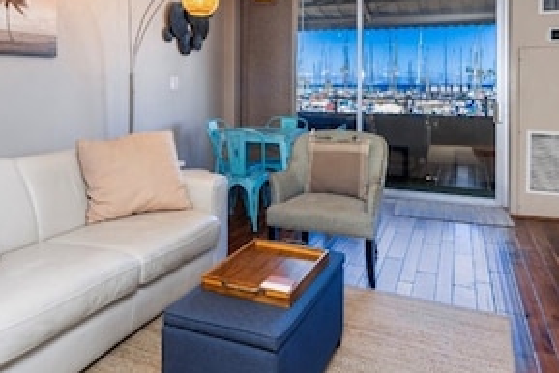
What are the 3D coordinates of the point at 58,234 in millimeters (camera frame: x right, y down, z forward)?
(-1162, 248, 2728)

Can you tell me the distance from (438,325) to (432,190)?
3303mm

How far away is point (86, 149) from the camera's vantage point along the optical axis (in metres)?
3.00

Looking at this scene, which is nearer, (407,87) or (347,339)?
(347,339)

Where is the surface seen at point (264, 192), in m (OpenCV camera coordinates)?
(-0.18, 0.03, 5.24)

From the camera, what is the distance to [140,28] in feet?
14.0

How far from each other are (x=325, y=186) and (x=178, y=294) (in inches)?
52.3

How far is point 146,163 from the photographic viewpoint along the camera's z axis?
309 centimetres

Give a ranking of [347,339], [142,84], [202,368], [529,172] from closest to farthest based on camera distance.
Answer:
[202,368] → [347,339] → [142,84] → [529,172]

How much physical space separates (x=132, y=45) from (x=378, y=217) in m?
2.36

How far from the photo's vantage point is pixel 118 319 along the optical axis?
2.41 m

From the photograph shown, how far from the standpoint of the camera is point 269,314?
191cm

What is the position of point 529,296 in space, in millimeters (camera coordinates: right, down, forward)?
(1415, 613, 3457)

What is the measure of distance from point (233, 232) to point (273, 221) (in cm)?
122

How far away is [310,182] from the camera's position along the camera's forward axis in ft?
12.5

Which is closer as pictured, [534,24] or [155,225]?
[155,225]

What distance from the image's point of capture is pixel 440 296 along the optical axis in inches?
133

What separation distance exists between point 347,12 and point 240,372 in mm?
5004

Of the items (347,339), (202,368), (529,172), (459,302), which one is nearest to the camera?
(202,368)

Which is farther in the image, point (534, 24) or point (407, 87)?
point (407, 87)

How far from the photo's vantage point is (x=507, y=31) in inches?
210

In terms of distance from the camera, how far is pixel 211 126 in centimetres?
477

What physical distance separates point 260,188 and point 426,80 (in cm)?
239
